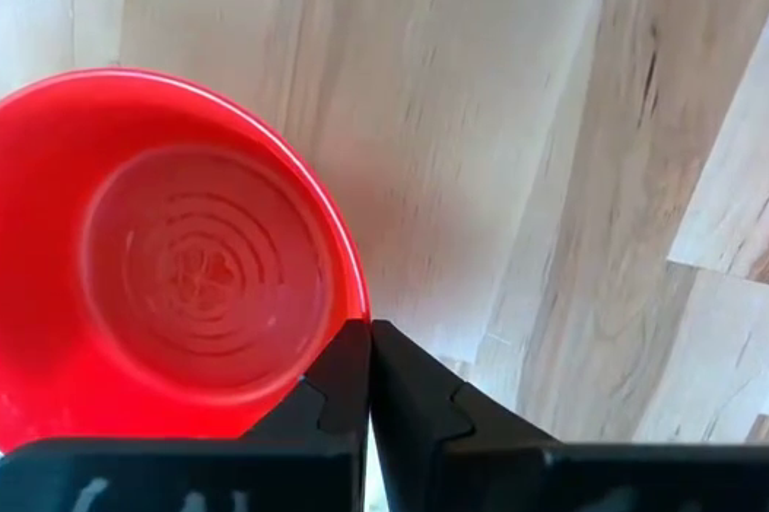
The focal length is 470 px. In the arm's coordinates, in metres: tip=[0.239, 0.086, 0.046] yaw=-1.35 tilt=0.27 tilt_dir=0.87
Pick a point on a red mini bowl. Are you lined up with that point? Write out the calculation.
Red mini bowl: at (142, 280)
Spot straight below the gripper: (387, 300)
Error right in the picture ≈ -0.079 m
Error up in the picture ≈ 0.008 m
Picture right, in the arm's axes = (cos(yaw), sin(yaw)) = (cos(-1.35), sin(-1.35)) = (0.219, -0.976)
Picture up, in the arm's axes = (-sin(yaw), cos(yaw)) = (0.976, 0.219)
Move = error right · picture right + error up · picture up = -0.079 · (0.219, -0.976) + 0.008 · (0.976, 0.219) = (-0.009, 0.079) m
Target = tip + move = (0.239, 0.086) + (-0.009, 0.079) = (0.230, 0.165) m
Length of the move = √((-0.009)² + 0.079²) = 0.080 m
Lined up (within 0.02 m)? 0.080 ≥ 0.02, so no
